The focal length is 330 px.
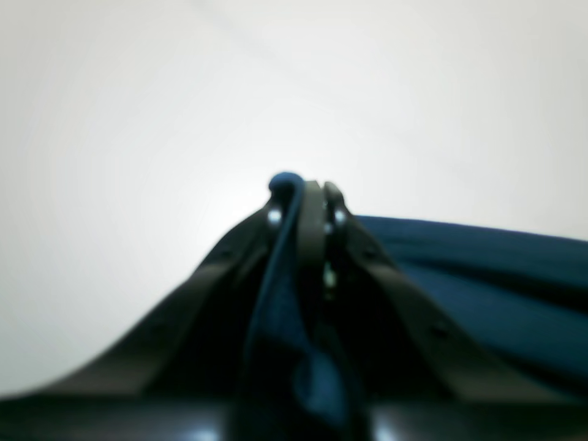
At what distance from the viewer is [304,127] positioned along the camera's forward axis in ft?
0.822

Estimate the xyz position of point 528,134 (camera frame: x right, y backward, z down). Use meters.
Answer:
(0.177, -0.248, -0.065)

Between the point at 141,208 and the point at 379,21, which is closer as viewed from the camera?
the point at 141,208

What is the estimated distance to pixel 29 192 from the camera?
0.725 ft

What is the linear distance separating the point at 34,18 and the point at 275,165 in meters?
0.267

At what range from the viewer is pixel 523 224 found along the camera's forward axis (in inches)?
8.36

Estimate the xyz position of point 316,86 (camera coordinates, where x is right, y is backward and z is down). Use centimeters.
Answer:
(1.8, -27.1, -10.9)

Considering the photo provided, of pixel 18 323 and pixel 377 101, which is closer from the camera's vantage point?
pixel 18 323

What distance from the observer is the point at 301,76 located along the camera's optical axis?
0.277 meters

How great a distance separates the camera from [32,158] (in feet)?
0.765

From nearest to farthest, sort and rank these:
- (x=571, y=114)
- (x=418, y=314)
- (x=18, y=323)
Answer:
(x=418, y=314), (x=18, y=323), (x=571, y=114)

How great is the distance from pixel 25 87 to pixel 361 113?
0.867 feet

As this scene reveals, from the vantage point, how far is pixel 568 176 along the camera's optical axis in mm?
230

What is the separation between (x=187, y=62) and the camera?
28.2 cm

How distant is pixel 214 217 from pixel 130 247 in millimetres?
53

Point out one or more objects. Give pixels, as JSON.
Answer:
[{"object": "T-shirt", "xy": [542, 294]}]

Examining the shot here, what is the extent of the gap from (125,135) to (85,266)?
0.333ft

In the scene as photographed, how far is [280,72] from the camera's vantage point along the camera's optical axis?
279mm
